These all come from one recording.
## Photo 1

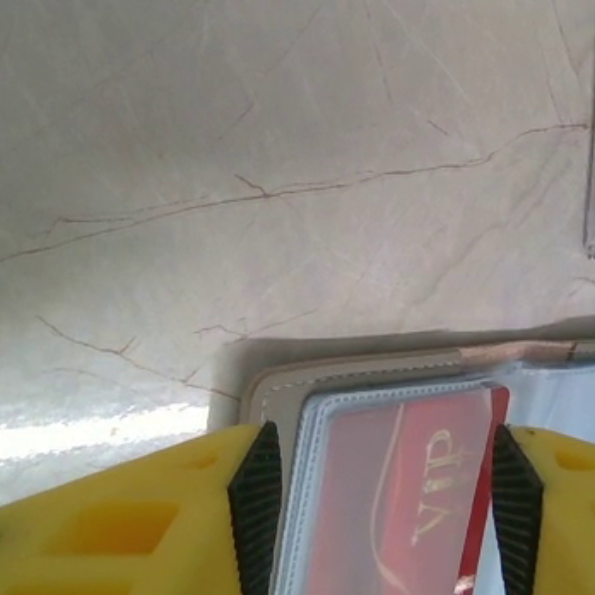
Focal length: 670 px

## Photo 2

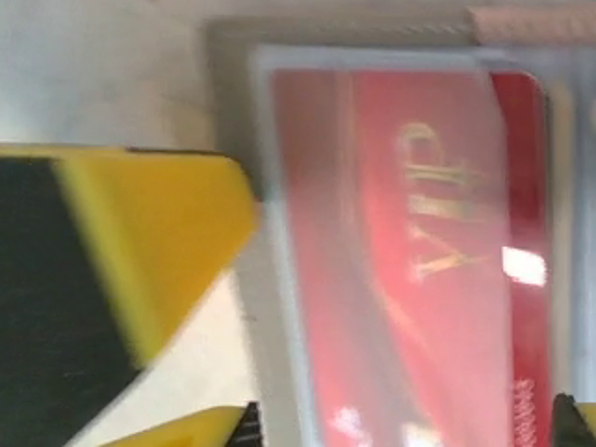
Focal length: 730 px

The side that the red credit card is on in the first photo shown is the right.
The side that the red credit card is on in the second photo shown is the right.
